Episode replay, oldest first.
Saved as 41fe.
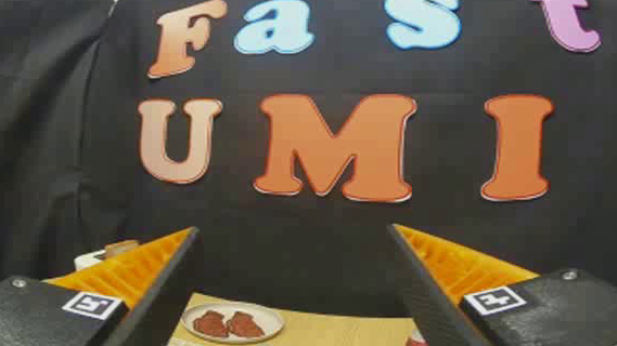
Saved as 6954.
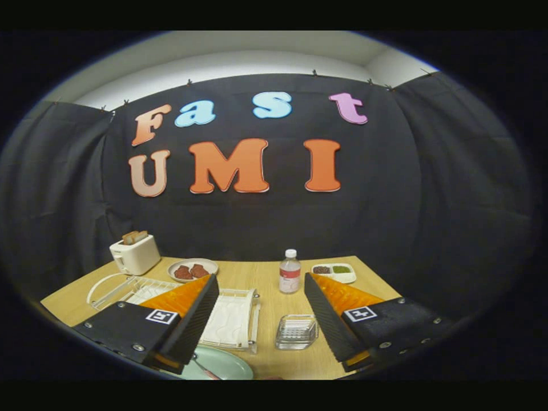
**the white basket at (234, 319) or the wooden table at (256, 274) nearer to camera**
the white basket

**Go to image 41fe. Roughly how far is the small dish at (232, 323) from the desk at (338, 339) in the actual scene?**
21.1 cm

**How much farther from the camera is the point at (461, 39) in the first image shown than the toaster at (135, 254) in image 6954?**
14.0 cm

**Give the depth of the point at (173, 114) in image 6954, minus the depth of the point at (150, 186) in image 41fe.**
-19.4 cm

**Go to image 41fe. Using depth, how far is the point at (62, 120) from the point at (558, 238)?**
133.7 cm

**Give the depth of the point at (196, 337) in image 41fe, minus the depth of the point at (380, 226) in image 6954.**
-14.4 cm

